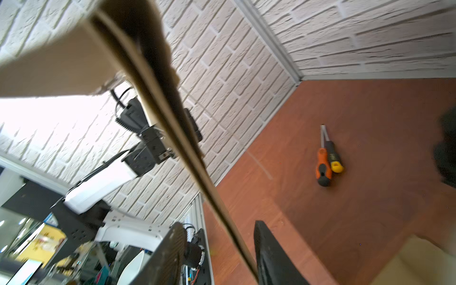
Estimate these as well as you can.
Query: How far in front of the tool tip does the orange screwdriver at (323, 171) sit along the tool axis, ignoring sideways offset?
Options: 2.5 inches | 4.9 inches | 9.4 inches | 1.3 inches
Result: 9.4 inches
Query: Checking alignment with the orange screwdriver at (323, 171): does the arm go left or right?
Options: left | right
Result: right
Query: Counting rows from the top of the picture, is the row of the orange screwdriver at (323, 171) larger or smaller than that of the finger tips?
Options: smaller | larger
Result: smaller
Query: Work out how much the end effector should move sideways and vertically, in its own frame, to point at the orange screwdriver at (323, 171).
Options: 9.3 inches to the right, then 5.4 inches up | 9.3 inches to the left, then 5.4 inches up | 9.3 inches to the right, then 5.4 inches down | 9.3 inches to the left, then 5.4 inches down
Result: 9.3 inches to the right, then 5.4 inches down
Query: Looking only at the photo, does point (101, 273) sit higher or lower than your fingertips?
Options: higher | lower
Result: lower
